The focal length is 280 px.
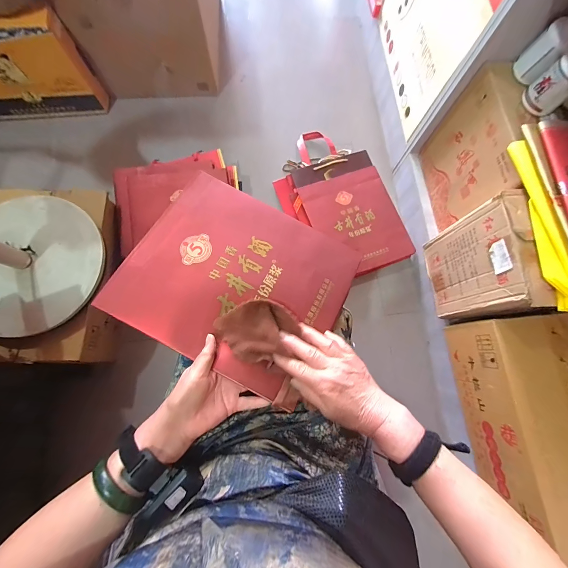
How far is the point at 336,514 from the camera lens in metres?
0.31

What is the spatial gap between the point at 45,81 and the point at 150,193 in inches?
18.72

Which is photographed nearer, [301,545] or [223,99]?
[301,545]

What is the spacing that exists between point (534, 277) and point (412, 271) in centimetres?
41.4

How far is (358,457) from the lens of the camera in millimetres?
401

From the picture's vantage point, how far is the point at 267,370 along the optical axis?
39.8 cm

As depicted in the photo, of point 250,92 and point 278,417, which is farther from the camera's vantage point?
point 250,92

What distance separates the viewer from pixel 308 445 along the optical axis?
0.41 m

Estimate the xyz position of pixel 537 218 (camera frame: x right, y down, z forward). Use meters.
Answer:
(0.455, -0.117, 0.507)

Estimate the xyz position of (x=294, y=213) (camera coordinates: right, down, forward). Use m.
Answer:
(0.033, -0.220, 0.888)

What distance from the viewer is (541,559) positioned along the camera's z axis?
25.9 cm

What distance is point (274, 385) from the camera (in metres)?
0.40

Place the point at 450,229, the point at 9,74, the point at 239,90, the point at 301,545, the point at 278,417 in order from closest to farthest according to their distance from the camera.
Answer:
the point at 301,545, the point at 278,417, the point at 450,229, the point at 9,74, the point at 239,90

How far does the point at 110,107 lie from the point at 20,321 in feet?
2.44

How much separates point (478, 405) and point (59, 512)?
0.75m

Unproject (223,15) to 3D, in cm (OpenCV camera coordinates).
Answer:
(-23.0, -102.5, 108.2)

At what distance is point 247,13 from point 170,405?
4.531ft

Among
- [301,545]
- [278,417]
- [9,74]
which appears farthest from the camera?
[9,74]

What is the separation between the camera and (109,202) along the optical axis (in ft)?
2.35

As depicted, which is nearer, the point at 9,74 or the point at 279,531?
the point at 279,531

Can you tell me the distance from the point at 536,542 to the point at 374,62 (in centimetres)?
129.2

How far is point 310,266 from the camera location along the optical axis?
45.2cm

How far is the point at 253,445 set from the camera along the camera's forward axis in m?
0.39
